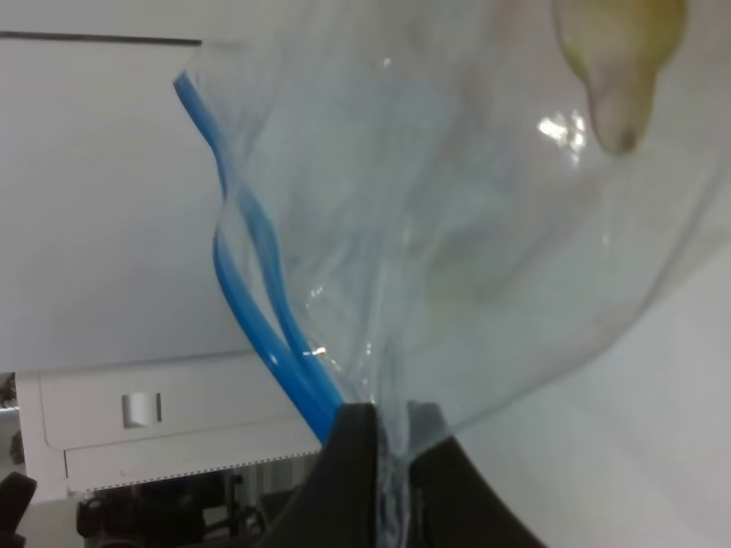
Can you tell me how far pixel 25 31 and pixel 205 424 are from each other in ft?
2.933

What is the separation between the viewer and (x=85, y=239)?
25.65 inches

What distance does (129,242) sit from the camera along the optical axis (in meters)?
0.665

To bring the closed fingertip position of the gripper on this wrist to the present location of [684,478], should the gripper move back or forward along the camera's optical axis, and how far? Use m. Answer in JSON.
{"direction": "back", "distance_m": 0.030}

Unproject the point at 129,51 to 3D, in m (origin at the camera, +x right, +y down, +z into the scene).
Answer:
(-0.184, -0.172, 0.542)

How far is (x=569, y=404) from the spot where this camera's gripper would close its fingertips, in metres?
0.169

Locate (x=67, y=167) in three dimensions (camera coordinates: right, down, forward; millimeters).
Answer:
(-255, -92, 597)

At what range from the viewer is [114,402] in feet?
4.128

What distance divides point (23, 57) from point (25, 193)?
12.5 cm

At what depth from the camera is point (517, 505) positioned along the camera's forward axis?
0.313 m

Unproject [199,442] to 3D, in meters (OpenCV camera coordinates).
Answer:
(-0.317, 0.315, 1.313)

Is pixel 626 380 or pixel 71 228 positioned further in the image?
pixel 71 228

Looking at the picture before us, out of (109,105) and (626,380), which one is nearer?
(626,380)

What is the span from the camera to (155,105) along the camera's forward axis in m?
0.575

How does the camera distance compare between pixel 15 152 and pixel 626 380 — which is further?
pixel 15 152

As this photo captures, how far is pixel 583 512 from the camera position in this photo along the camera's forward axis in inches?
10.64

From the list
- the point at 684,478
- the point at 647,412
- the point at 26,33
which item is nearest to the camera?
the point at 684,478

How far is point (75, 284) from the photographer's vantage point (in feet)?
2.259

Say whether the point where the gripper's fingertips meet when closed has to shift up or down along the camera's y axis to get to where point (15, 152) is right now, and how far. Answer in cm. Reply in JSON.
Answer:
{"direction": "up", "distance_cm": 13.1}

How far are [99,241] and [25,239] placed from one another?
6.3 centimetres

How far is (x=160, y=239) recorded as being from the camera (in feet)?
2.190

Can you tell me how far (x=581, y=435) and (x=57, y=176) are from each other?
504mm

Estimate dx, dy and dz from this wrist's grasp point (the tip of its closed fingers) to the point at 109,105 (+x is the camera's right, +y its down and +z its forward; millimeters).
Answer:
(-212, -167, 447)

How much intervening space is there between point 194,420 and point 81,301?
62.5 cm

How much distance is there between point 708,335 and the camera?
0.674ft

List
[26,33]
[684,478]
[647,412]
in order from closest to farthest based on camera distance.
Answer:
1. [684,478]
2. [647,412]
3. [26,33]

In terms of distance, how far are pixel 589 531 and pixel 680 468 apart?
0.633 feet
